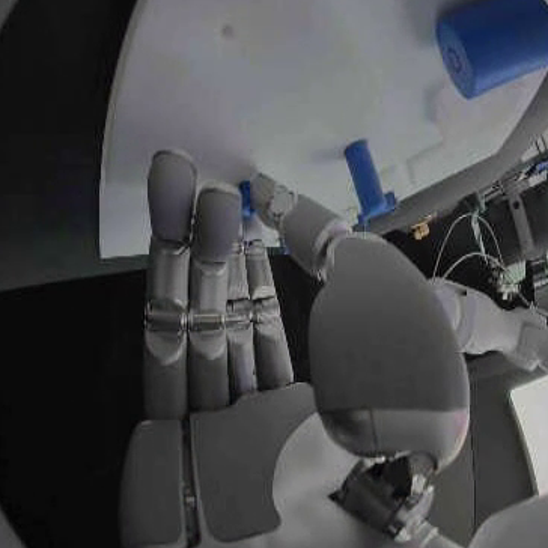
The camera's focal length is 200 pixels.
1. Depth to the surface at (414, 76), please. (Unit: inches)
About 2.9 inches
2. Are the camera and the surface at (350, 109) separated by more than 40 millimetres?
Yes
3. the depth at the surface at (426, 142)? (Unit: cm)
About 13.6 centimetres
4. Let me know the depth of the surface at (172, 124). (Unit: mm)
About 70 millimetres
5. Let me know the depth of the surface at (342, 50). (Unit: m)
About 0.060 metres
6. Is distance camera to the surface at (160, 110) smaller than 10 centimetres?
Yes
